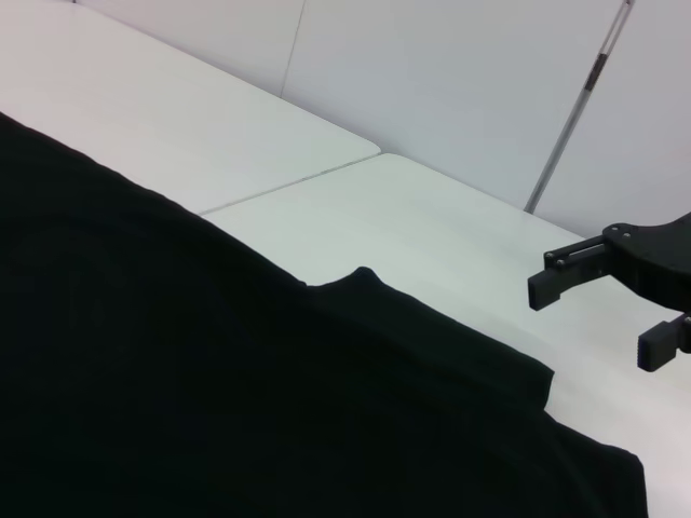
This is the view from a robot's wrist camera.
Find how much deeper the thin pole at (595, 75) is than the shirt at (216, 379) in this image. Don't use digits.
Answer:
Thirty-seven centimetres.
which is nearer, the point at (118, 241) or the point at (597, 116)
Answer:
The point at (118, 241).
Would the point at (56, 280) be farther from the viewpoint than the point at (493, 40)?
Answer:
No.
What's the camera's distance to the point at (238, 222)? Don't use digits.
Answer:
Fifty-six centimetres.
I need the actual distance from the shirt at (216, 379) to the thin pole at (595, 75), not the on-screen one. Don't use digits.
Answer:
Fifty-eight centimetres.
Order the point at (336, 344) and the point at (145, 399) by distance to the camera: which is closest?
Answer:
The point at (145, 399).
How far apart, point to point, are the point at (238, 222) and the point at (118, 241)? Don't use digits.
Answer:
Twelve centimetres.
